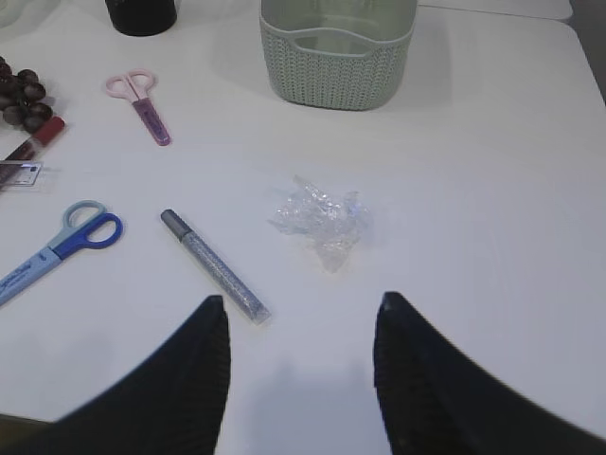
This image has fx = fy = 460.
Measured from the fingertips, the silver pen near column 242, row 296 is 0.240 metres away.
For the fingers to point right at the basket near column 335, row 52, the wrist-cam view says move up.
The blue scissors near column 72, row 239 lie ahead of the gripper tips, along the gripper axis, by 0.245 metres.
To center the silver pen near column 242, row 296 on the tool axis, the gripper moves 0.040 metres left and 0.133 metres down.
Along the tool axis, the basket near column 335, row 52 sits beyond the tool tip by 0.382 metres.
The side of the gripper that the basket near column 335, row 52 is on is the right.
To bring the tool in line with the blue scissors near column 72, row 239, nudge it left.
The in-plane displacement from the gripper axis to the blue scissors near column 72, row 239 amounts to 0.182 metres left and 0.107 metres down.
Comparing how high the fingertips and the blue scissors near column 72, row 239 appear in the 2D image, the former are lower.
